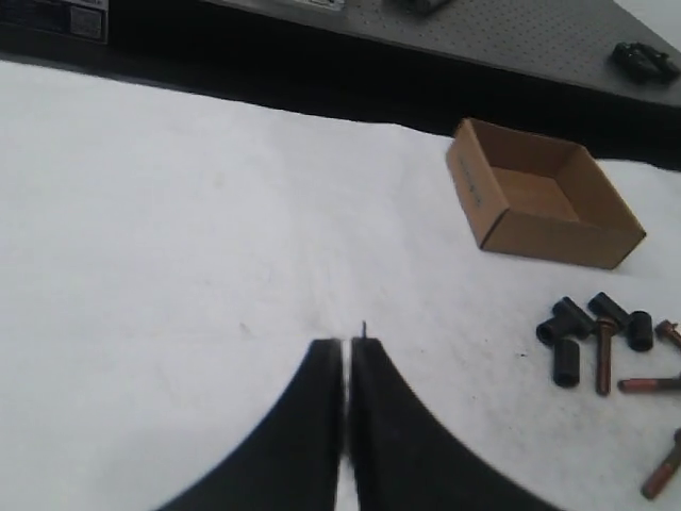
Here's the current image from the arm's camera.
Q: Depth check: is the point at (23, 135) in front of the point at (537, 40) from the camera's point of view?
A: Yes.
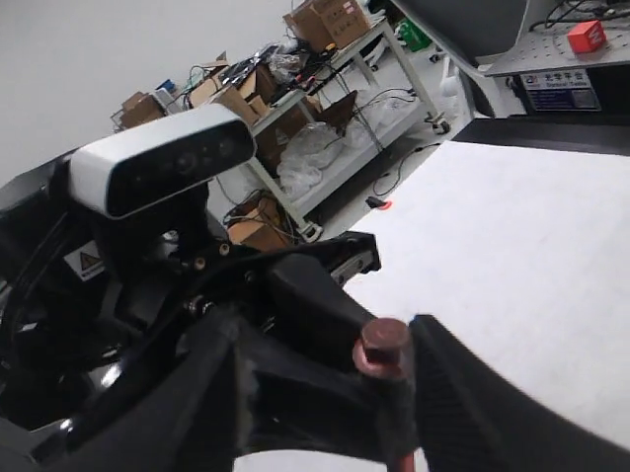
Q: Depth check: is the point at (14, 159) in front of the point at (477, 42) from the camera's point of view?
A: No.
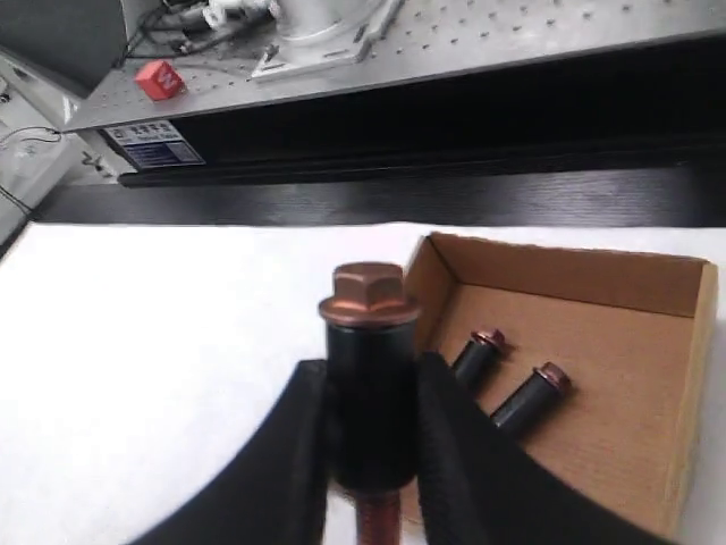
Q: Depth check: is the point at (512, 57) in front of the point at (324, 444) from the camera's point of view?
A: No.
